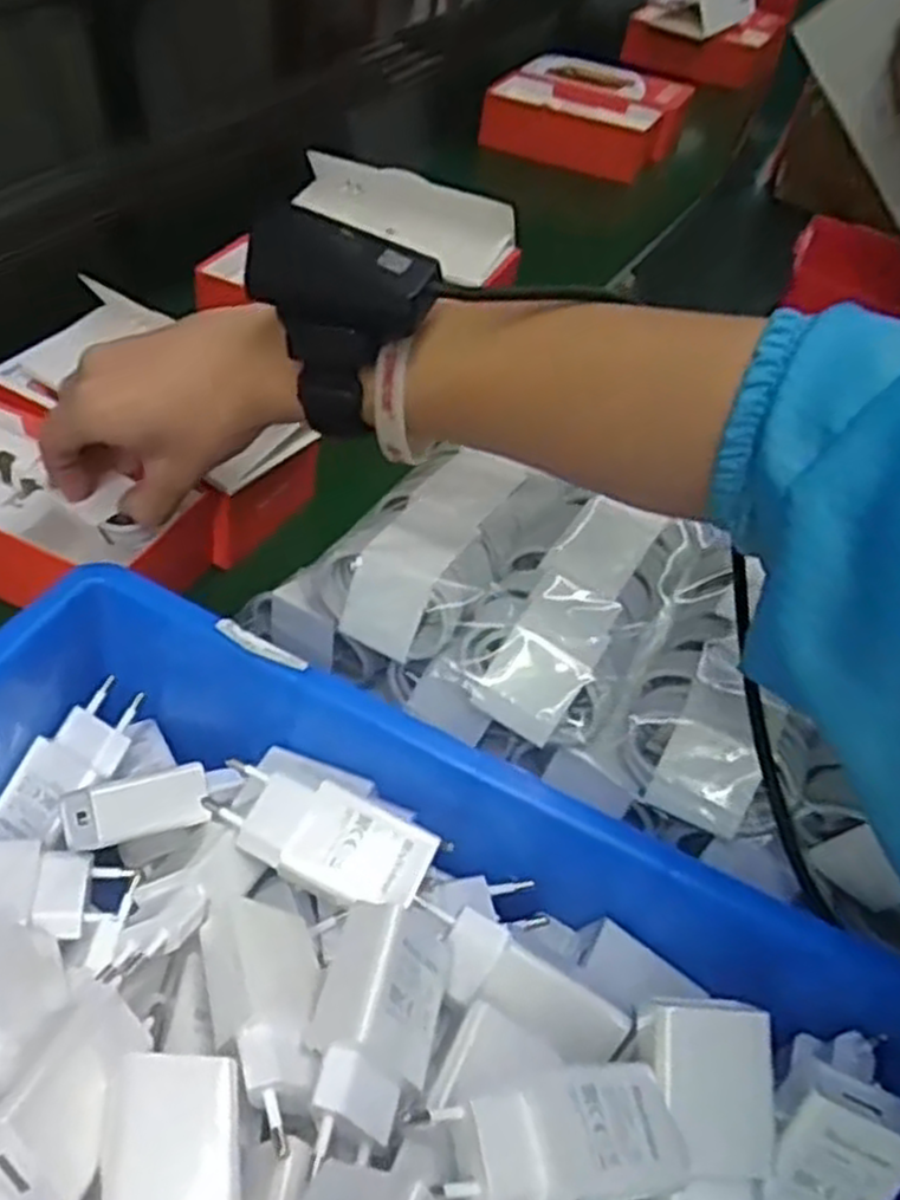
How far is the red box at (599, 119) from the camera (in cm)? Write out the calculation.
Endpoints: (485, 94), (678, 140)
Actual size ≈ 21.2 cm
Apparent size = √((678 - 485)² + (140 - 94)²) = 198 px
Focal length ≈ 950 px
Distance from the camera = focal length × actual size / apparent size = 950 × 21.2 / 198 = 101.7 cm
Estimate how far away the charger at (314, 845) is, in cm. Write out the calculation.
Endpoints: (219, 810), (408, 907)
Actual size ≈ 7.5 cm
Apparent size = √((408 - 219)² + (907 - 810)²) = 212 px
Distance from the camera = focal length × actual size / apparent size = 950 × 7.5 / 212 = 33.6 cm
